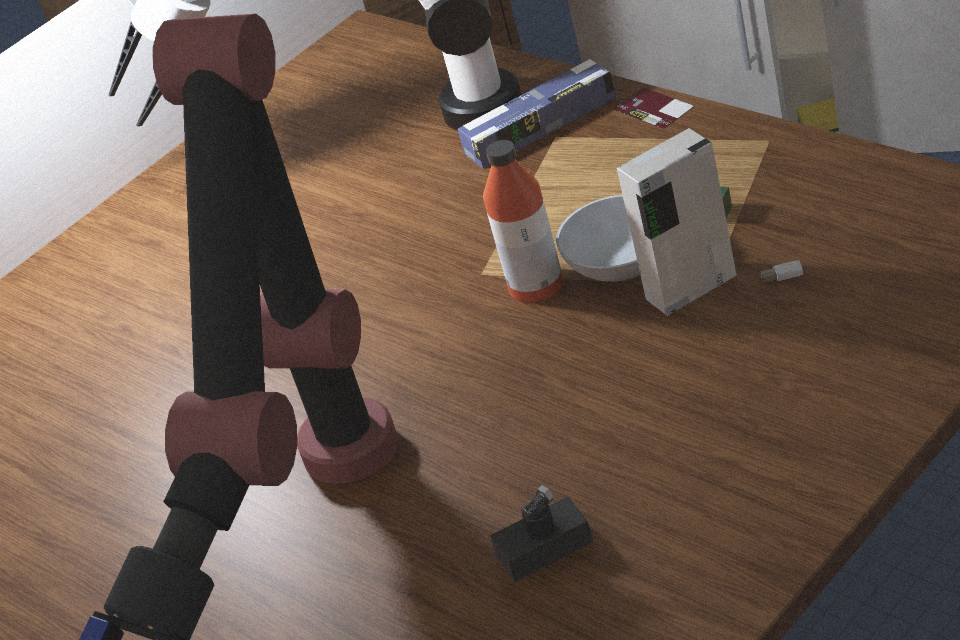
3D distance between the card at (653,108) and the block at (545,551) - 0.75 metres
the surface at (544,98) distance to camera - 2.39 metres
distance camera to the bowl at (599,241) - 2.19 metres
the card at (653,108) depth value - 2.39 metres
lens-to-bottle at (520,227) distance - 2.09 metres
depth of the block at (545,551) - 1.82 metres
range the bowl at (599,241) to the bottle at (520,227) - 0.14 metres
